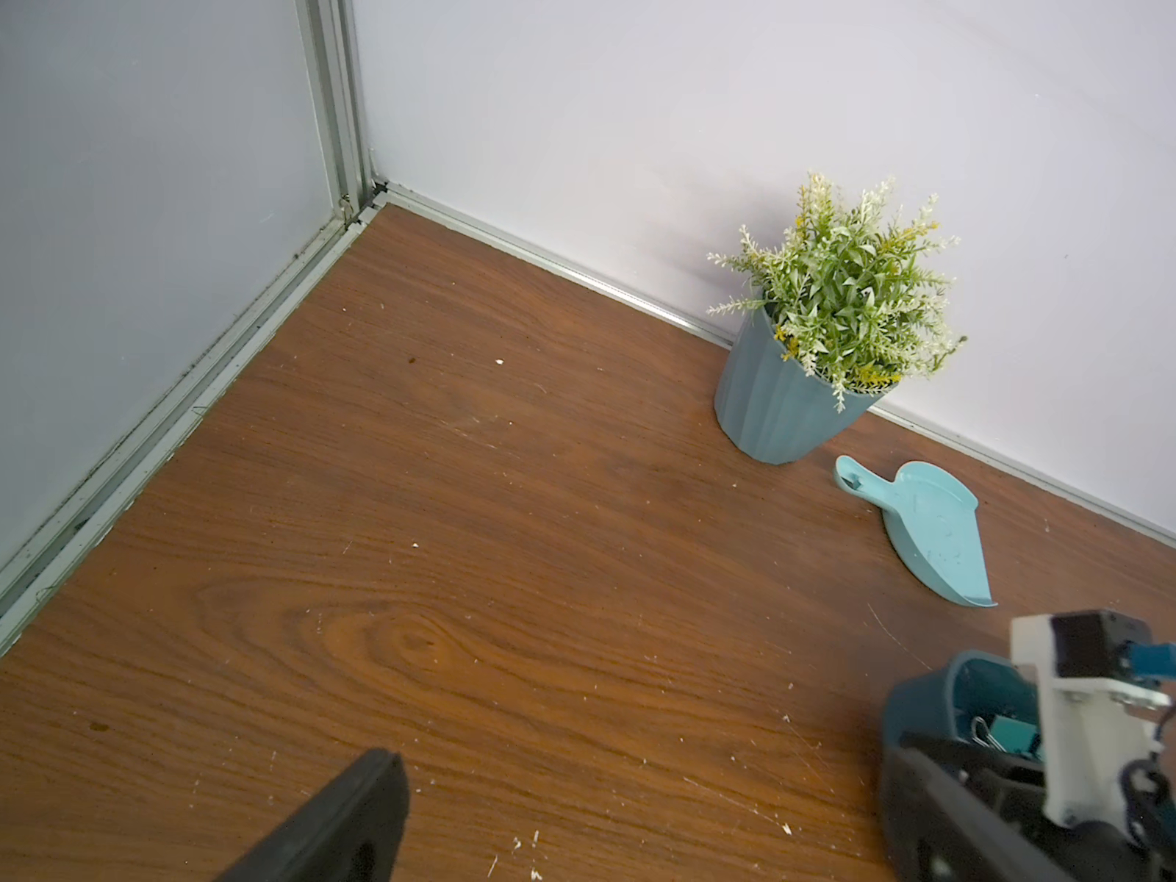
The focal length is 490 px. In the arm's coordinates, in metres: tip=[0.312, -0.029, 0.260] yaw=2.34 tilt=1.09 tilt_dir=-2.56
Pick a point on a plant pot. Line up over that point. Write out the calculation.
Plant pot: at (775, 406)
Going straight down, the gripper lands at: (490, 798)
Error right in the image ≈ 0.185 m
Error up in the image ≈ 0.262 m
Image right, in the arm's axes = (cos(yaw), sin(yaw)) = (cos(2.34), sin(2.34)) = (-0.696, 0.718)
Image up, in the arm's axes = (-sin(yaw), cos(yaw)) = (-0.718, -0.696)
Move = error right · image right + error up · image up = 0.185 · (-0.696, 0.718) + 0.262 · (-0.718, -0.696) = (-0.317, -0.050) m
Target = tip + move = (0.312, -0.029) + (-0.317, -0.050) = (-0.005, -0.079) m
Length of the move = √((-0.317)² + (-0.050)²) = 0.321 m
Already lined up (within 0.02 m)? 0.321 ≥ 0.02, so no
